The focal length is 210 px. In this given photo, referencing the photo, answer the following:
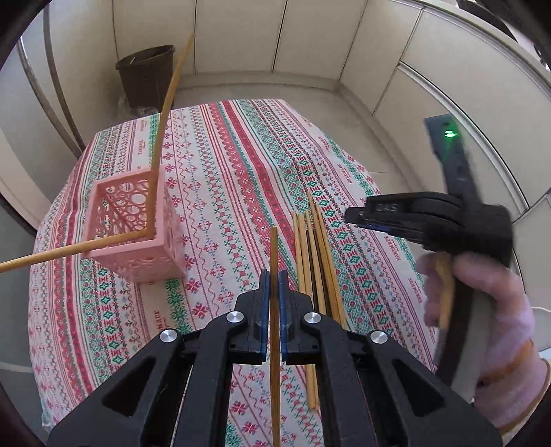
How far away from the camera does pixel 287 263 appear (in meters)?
0.24

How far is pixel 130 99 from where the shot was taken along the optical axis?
0.60 meters

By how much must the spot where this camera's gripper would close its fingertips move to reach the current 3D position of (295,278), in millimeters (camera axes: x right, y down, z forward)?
(23, 26, 104)

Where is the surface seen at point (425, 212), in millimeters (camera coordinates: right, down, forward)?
(99, -8, 115)

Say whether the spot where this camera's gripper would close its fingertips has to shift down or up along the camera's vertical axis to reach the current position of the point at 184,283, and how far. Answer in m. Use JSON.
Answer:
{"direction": "down", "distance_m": 0.030}

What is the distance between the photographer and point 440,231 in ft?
0.36

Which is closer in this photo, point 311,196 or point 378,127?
point 311,196

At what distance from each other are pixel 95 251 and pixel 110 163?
246mm

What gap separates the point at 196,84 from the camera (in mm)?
875

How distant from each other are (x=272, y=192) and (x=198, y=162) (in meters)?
0.12

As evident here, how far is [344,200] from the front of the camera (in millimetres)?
305

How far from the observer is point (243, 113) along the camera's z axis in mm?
368

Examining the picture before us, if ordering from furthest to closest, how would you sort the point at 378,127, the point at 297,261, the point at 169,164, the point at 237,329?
the point at 378,127, the point at 169,164, the point at 297,261, the point at 237,329

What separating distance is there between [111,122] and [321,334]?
3.341ft

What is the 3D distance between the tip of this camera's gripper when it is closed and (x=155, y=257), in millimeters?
99

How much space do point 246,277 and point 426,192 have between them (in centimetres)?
19.1

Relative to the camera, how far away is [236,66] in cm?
84.5

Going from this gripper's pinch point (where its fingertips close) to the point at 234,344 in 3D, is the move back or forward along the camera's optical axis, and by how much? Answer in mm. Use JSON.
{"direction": "back", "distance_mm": 67}

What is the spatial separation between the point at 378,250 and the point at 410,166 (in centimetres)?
65.5

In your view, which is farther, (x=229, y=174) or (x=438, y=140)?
(x=229, y=174)

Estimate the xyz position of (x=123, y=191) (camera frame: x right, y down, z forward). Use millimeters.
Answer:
(-141, -31, 159)

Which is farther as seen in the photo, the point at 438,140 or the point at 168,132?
the point at 168,132

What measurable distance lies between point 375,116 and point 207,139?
86.2 cm

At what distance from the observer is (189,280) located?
21.6cm

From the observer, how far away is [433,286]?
0.415 feet

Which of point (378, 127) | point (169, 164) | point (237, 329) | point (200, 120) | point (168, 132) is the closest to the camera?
point (237, 329)

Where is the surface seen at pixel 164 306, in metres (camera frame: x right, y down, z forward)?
(-0.119, 0.088, 0.194)
